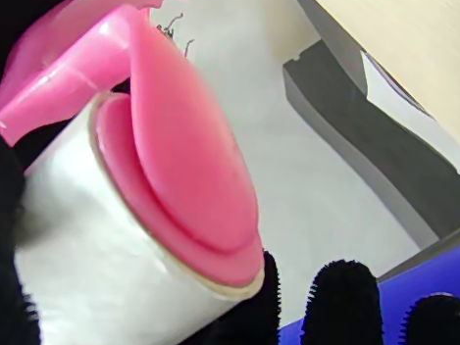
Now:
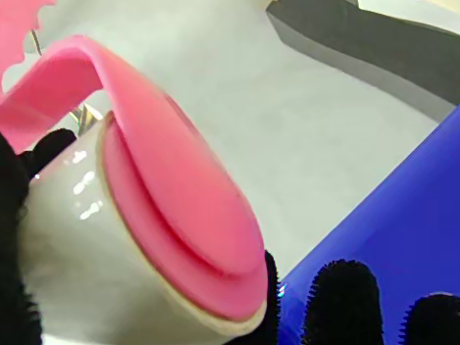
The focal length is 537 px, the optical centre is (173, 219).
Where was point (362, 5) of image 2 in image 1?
[369, 97]
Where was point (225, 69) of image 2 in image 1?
[227, 103]
